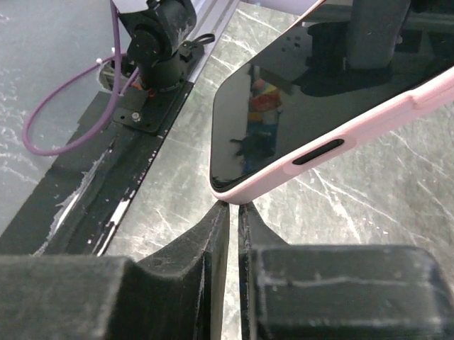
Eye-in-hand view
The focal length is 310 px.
The separation between the fingertips and the pink phone case at (380,119) measures 8.0 cm.
